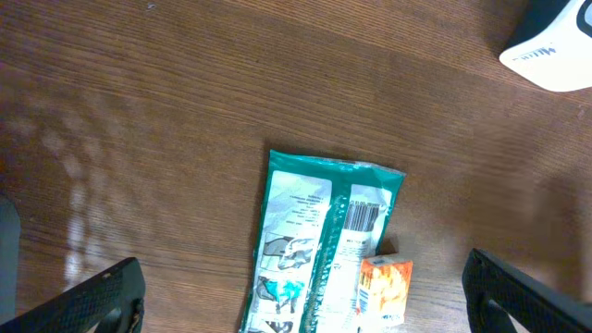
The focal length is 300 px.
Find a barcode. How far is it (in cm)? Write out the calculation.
Position in the image: (363, 211)
Edges: (359, 230), (364, 202)
Apparent size = sqrt((364 - 359)^2 + (230 - 202)^2) = 28 px
Physical size ≈ 3.0 cm
Distance from the camera = focal length * physical size / apparent size = 300 * 3.0 / 28 = 32.1 cm
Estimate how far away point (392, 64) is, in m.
0.30
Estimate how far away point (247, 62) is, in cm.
28.7
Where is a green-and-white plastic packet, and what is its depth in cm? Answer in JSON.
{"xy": [329, 198], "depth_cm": 29.9}
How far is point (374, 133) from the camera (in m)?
0.31
